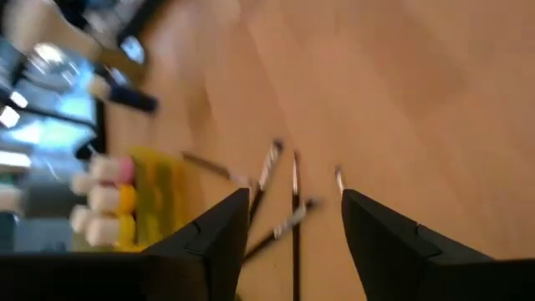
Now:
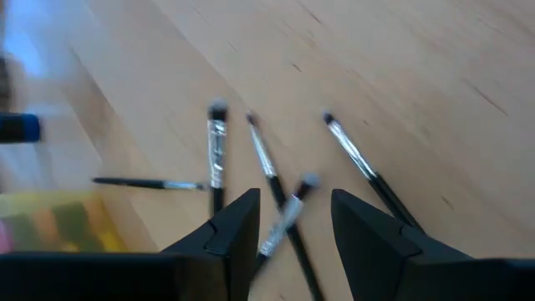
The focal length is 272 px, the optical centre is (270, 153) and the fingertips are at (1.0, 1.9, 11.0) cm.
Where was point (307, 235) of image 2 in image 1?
[303, 236]
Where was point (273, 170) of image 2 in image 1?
[297, 189]
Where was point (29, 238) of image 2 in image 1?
[141, 177]
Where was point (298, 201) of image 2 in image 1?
[304, 209]
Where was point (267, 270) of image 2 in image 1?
[269, 248]
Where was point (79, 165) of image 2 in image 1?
[174, 141]
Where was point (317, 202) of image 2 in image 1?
[314, 214]
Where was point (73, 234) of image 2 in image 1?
[161, 185]
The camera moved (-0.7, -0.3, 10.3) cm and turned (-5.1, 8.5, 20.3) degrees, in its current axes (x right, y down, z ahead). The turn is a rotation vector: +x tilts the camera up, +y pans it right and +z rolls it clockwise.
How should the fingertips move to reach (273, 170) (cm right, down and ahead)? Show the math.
Same point in image 1: (297, 189)
Lens distortion: small, but there's too little parallax to triangulate reliably
Estimated depth: about 15.1 cm
Right of the camera = (x - centre x) * depth / focal length = (273 - 270) * 15.1 / 272 = 0.2 cm
Down from the camera = (y - centre y) * depth / focal length = (170 - 153) * 15.1 / 272 = 0.9 cm
From the fingertips = (right, down, depth) - fingertips = (0.2, 0.9, 15.1) - (1.0, 1.9, 11.0) = (-0.8, -1.0, 4.1) cm
Would closing now pinch that exact spot? no
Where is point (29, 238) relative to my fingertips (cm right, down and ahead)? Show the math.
Same point in image 1: (141, 177)
Lens distortion: small
With the camera's turn undone = (141, 177) rotated by (5.1, -8.5, -20.3) degrees = (104, 208)
Parallax in x = 104 - 29 = 75 px
Pixels from centre = 104 - 270 = -166 px
Depth = (focal length * move right - pixels from centre * move ahead) / parallax = (272 * (-0.7) - (-166) * 10.3) / 75 = (-190.4 - (-1709.8)) / 75 = 1519.4 / 75 = 20.3 cm
Right of the camera: about -18.2 cm
Down from the camera: about 6.5 cm
From the fingertips = (right, down, depth) - fingertips = (-18.2, 6.5, 20.3) - (1.0, 1.9, 11.0) = (-19.2, 4.6, 9.3) cm
Would closing now pinch that exact spot? no
